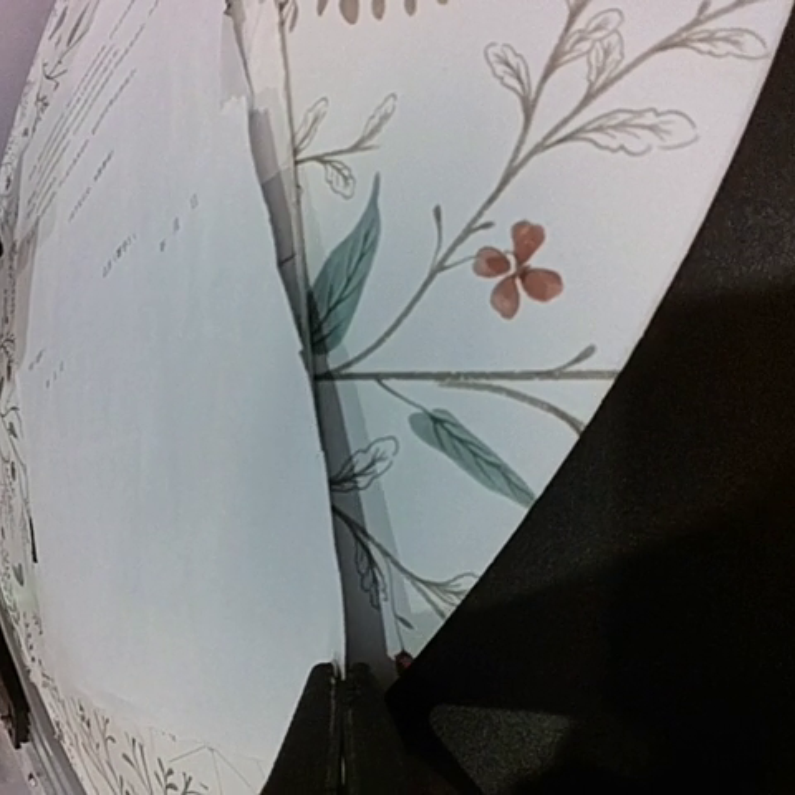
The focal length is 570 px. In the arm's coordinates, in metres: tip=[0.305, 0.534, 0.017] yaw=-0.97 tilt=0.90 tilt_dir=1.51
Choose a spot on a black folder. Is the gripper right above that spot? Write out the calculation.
Black folder: at (678, 496)
Where the gripper would land: (359, 678)
Gap right in the image ≈ 0.055 m
Gap up in the image ≈ 0.038 m
Image right, in the arm's axes = (cos(yaw), sin(yaw)) = (cos(-0.97), sin(-0.97)) = (0.565, -0.825)
Image up, in the arm's axes = (-sin(yaw), cos(yaw)) = (0.825, 0.565)
Move = gap right × image right + gap up × image up = 0.055 × (0.565, -0.825) + 0.038 × (0.825, 0.565) = (0.062, -0.024) m
Goal = tip + move = (0.305, 0.534) + (0.062, -0.024) = (0.367, 0.510) m
Length of the move = √(0.062² + (-0.024)²) = 0.066 m
Lined up (within 0.02 m)? 0.066 ≥ 0.02, so no
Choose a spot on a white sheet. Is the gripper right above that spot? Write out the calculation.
White sheet: at (168, 414)
Where the gripper would land: (359, 678)
Gap right in the image ≈ -0.065 m
Gap up in the image ≈ 0.053 m
Image right, in the arm's axes = (cos(yaw), sin(yaw)) = (cos(-0.97), sin(-0.97)) = (0.565, -0.825)
Image up, in the arm's axes = (-sin(yaw), cos(yaw)) = (0.825, 0.565)
Move = gap right × image right + gap up × image up = -0.065 × (0.565, -0.825) + 0.053 × (0.825, 0.565) = (0.007, 0.084) m
Goal = tip + move = (0.305, 0.534) + (0.007, 0.084) = (0.312, 0.618) m
Length of the move = √(0.007² + 0.084²) = 0.084 m
Lined up (within 0.02 m)? 0.084 ≥ 0.02, so no
